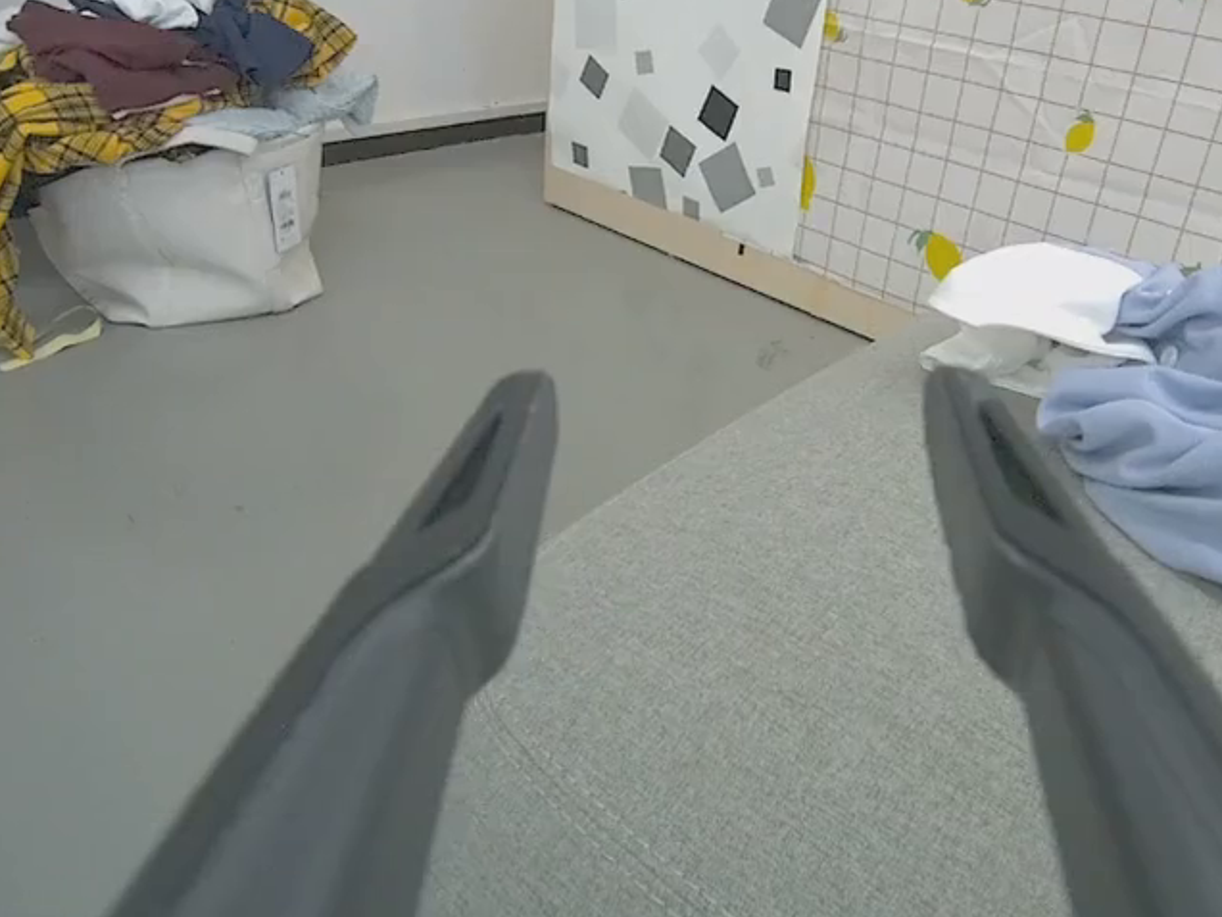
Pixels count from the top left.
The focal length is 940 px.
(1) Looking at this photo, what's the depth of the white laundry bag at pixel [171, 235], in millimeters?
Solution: 1158 mm
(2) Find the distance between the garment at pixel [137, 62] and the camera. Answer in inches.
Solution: 41.0 in
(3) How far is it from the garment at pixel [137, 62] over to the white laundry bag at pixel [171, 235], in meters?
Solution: 0.218 m
